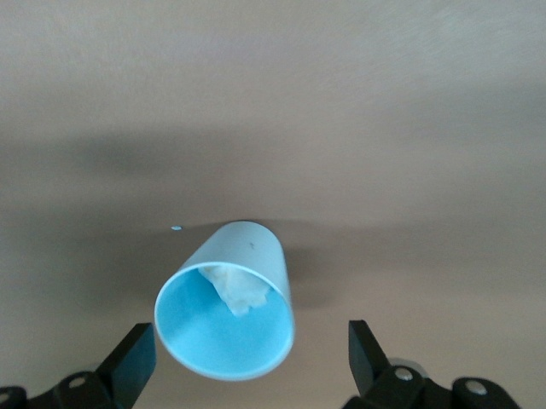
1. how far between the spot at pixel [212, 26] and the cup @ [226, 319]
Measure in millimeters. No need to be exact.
~185 millimetres.
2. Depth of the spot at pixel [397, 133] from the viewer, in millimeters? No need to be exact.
~217 millimetres.
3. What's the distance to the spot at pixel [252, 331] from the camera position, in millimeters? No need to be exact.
~203 millimetres.
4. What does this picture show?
It shows a pale blue cup with something white inside, lying on a plain surface in front of an open robotic gripper.
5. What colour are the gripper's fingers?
Black
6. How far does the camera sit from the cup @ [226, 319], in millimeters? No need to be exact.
~212 millimetres.
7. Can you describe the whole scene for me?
A light blue cup lies tipped over on a plain greyish-beige surface, with its open end facing the camera and something whitish and crumpled-looking inside. Two black gripper fingers reach in from the bottom corners, and a tiny blue speck sits on the surface near the cup. Soft shadows spread across the otherwise empty background.
